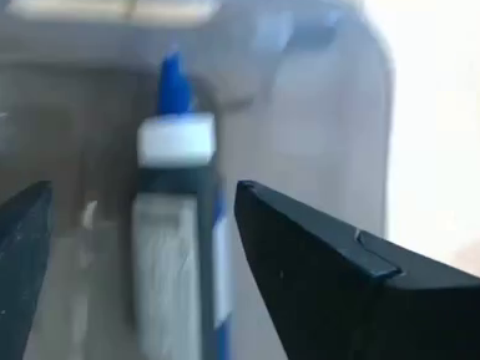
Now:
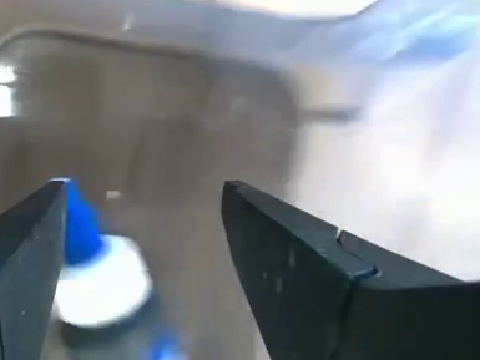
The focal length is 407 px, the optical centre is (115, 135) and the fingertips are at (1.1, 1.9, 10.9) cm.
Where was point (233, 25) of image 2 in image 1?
[150, 38]
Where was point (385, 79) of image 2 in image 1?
[281, 68]
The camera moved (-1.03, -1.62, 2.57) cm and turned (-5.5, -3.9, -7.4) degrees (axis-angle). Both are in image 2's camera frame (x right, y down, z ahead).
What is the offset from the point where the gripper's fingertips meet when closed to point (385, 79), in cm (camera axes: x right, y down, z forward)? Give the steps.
Match in image 1: (281, 68)
Lens distortion: small
Corrected for the turn = (281, 68) rotated by (5.5, 3.9, 7.4) degrees = (328, 50)
Disparity in x = 328 − 385 = -57 px
Pixels from centre = 328 − 115 = 213 px
Depth = (focal length × move right − pixels from centre × move ahead) / disparity = (407 × (-1.03) − 213 × 2.57) / (-57) = (-419.21 − 547.41) / (-57) = -966.62 / (-57) = 17.0 cm
Right of the camera ≈ 11.5 cm
Down from the camera ≈ -2.4 cm
From the fingertips = (right, down, depth) − fingertips = (11.5, -2.4, 17.0) − (1.1, 1.9, 10.9) = (10.4, -4.3, 6.1) cm
Between the fingers? no
